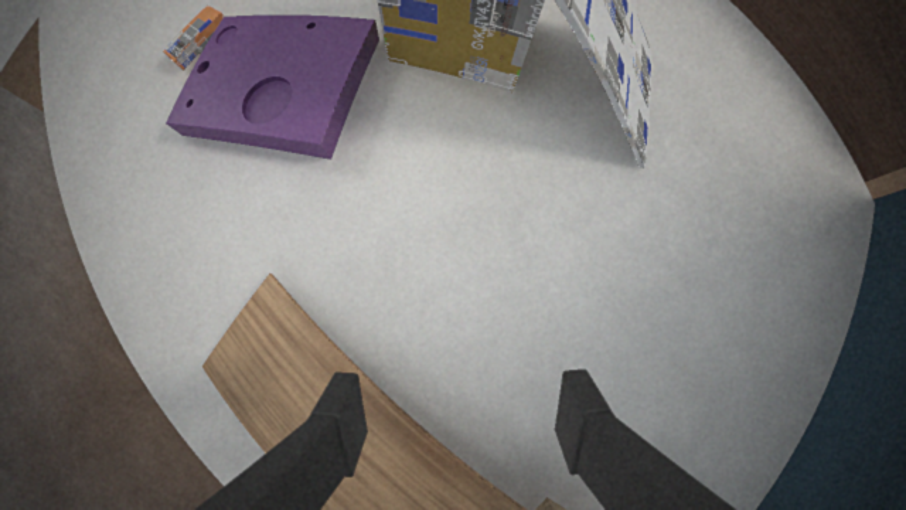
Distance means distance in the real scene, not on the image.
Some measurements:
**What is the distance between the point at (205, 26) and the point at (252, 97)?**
4.2 inches

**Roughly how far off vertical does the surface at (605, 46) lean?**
42 degrees

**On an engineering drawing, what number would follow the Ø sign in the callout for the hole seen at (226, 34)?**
0.7 inches

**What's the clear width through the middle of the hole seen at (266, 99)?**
1.4 inches

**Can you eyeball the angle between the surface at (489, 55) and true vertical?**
0 degrees

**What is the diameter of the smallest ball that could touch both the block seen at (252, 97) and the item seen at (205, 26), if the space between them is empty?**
0.6 inches

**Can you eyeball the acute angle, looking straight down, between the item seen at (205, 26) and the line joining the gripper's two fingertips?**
52 degrees

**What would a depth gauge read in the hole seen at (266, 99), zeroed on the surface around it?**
0.2 inches

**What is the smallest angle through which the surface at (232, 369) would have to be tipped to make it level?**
12 degrees

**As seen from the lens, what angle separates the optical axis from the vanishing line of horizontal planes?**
82 degrees

